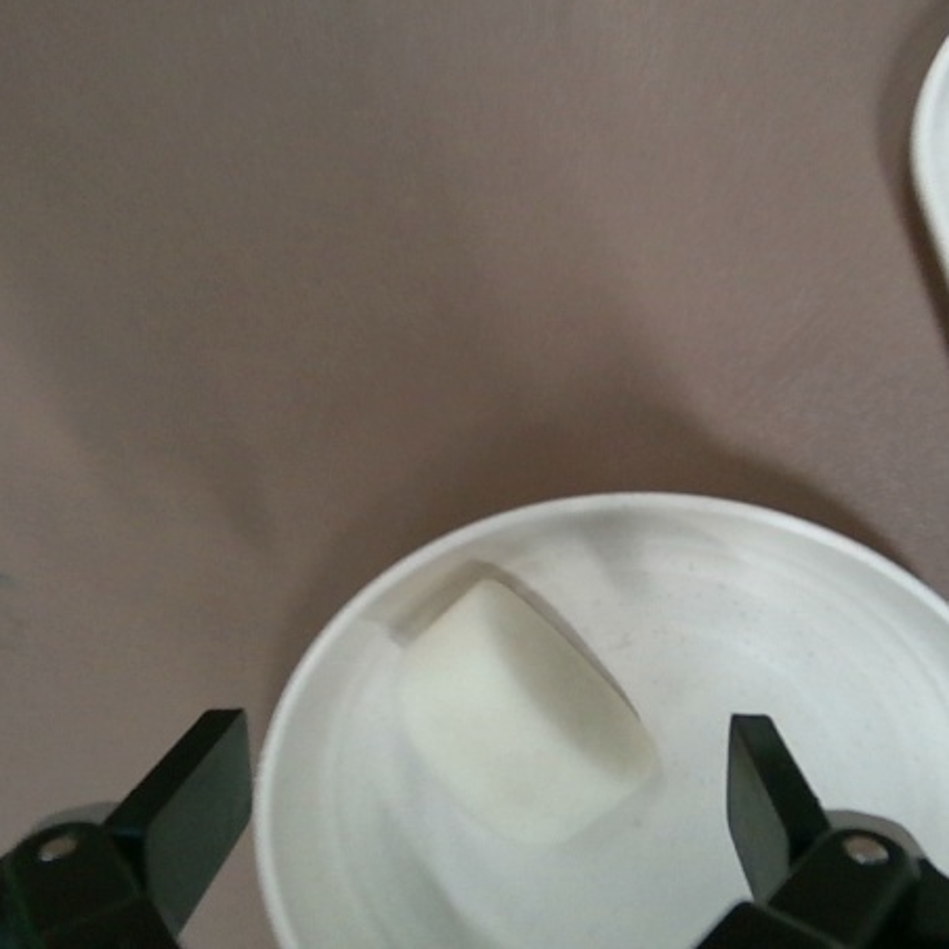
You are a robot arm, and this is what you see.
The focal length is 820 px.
For the fingertips to be even with the bun, the arm must advance 5 cm.
